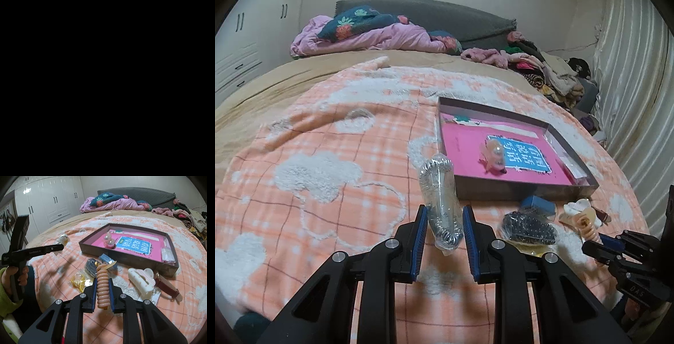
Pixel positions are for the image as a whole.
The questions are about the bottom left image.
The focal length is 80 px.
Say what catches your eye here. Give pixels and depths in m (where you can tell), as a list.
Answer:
- open box [93,249]: 0.234 m
- yellow-filled bag [79,281]: 0.185 m
- peach coil hair tie [103,285]

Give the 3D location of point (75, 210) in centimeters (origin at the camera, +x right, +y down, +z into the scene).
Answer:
(-92.9, -170.1, 218.1)

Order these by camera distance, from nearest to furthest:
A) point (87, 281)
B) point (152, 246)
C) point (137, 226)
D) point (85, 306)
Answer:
point (85, 306)
point (87, 281)
point (152, 246)
point (137, 226)

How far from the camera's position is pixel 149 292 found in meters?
0.108

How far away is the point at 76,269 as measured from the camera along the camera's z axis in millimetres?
222

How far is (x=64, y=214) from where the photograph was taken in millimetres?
1919

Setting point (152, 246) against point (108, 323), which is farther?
point (152, 246)

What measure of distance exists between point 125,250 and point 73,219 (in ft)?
3.887

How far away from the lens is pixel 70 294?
167 millimetres

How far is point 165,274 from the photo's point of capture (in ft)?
0.490

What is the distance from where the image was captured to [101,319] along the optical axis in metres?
0.117

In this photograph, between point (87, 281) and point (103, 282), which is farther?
point (87, 281)

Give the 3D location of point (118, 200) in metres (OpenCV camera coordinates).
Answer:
(0.297, -1.142, 1.171)

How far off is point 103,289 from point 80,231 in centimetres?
42.4

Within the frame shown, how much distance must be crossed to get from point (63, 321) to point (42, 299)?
18.9 cm

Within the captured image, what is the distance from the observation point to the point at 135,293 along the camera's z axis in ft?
0.488

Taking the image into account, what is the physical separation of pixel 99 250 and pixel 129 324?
0.649 feet
